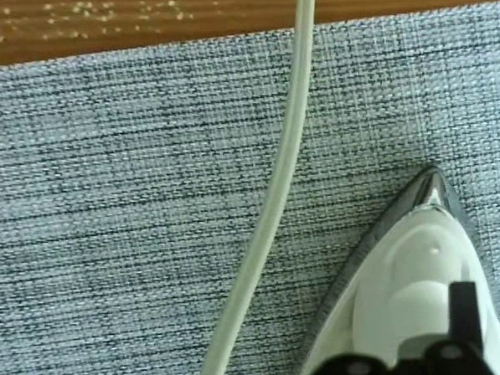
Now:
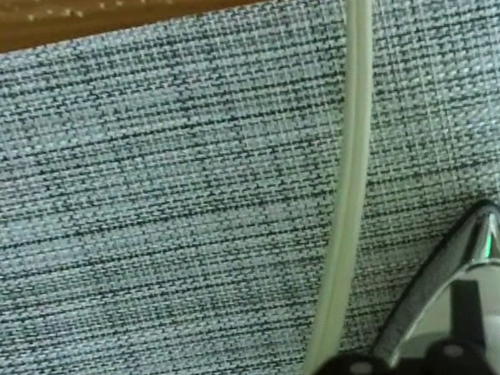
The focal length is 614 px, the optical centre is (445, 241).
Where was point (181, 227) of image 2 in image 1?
[155, 209]
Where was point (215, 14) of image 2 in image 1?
[195, 42]
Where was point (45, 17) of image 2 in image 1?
[57, 37]
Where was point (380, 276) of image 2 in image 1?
[318, 255]
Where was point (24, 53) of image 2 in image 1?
[37, 64]
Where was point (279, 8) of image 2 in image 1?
[245, 41]
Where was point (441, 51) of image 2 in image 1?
[371, 80]
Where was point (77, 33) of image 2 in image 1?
[82, 51]
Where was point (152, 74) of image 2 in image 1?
[141, 86]
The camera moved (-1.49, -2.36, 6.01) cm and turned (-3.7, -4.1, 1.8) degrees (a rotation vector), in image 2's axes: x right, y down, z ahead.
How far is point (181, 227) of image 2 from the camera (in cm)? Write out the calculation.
Match in image 1: (155, 209)
Lens distortion: small
Without the rotation = (155, 209) rotated by (3.7, 4.1, -1.8) degrees = (204, 179)
Shift in y = 179 - 227 = -48 px
Pixels from centre = 179 - 241 = -62 px
Depth = (focal length * move down - pixels from centre * move ahead) / shift = (614 * (-2.36) - (-62) * 6.01) / (-48) = (-1449.04 - (-372.62)) / (-48) = -1076.42 / (-48) = 22.4 cm
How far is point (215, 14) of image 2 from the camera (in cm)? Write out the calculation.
Match in image 1: (195, 42)
Lens distortion: small
Without the rotation = (195, 42) rotated by (3.7, 4.1, -1.8) degrees = (233, 11)
Shift in x = 233 - 215 = 18 px
Pixels from centre = 233 - 445 = -212 px
Depth = (focal length * move right - pixels from centre * move ahead) / shift = (614 * (-1.49) - (-212) * 6.01) / 18 = (-914.86 - (-1274.12)) / 18 = 359.26 / 18 = 20.0 cm
